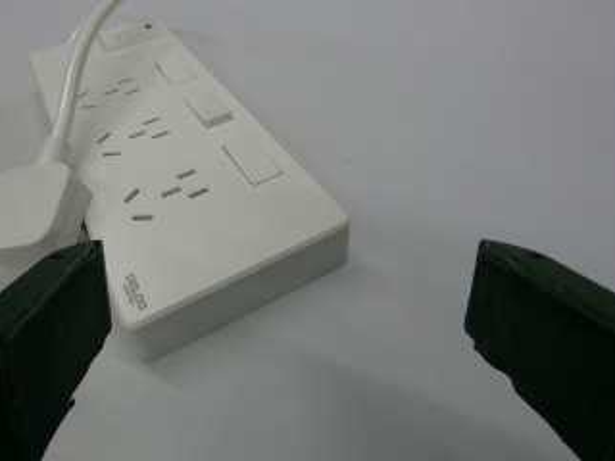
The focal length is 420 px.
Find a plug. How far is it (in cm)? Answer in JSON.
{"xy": [25, 225], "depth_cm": 14.1}
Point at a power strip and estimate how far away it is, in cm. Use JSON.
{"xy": [214, 218], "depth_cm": 15.4}
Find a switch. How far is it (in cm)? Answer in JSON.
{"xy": [245, 148], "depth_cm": 17.7}
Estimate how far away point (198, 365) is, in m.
0.14
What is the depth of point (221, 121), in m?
0.19
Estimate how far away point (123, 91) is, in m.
0.22
